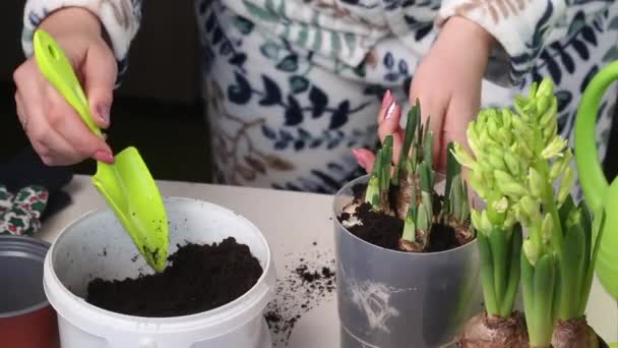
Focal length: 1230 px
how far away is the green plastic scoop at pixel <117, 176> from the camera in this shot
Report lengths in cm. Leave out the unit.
98.6

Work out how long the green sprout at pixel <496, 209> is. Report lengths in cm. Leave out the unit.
13.7

